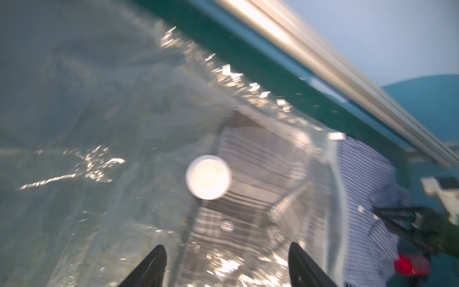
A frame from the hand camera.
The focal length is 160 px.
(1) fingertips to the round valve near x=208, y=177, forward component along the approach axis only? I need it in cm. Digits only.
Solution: 11.6
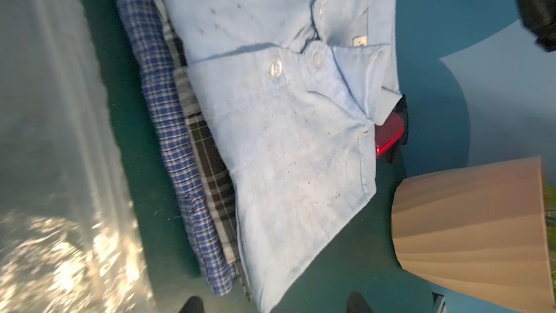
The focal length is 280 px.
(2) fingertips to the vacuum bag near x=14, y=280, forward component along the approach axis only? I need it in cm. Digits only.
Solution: 2.6
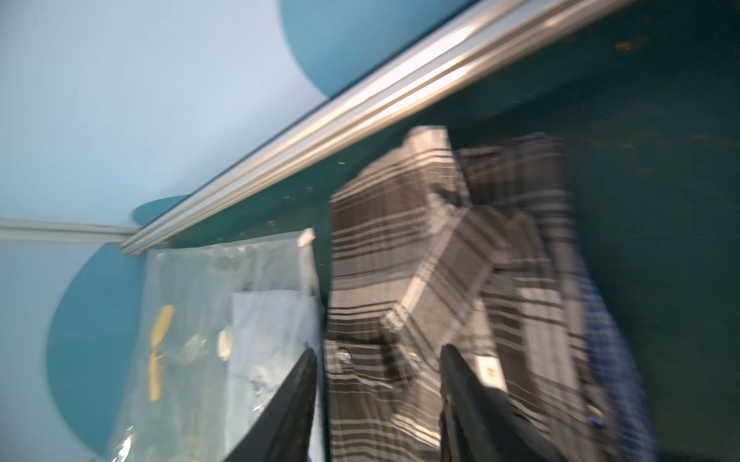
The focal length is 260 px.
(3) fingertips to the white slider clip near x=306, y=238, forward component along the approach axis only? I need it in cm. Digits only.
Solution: 26.5
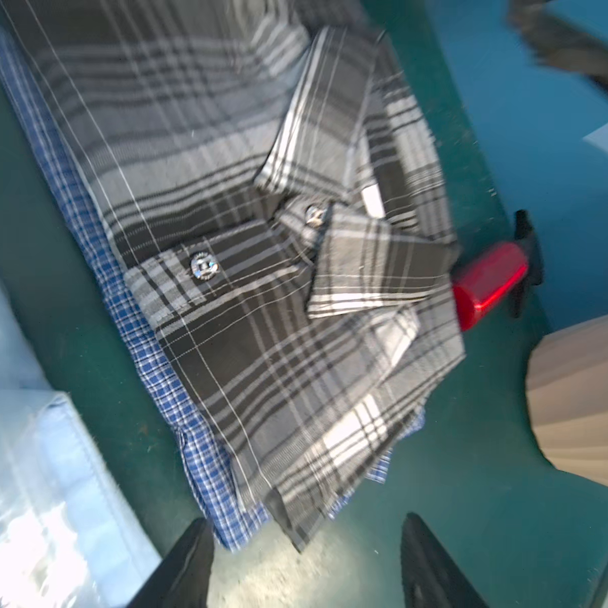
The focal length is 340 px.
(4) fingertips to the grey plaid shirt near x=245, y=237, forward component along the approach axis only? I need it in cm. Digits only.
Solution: 11.0
